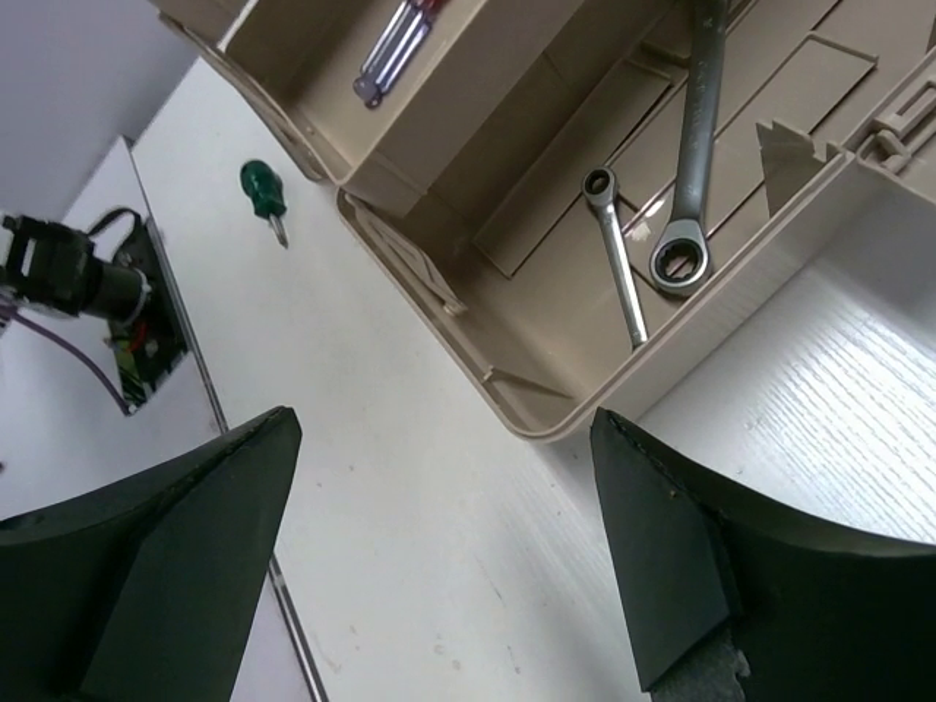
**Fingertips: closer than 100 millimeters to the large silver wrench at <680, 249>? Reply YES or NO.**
NO

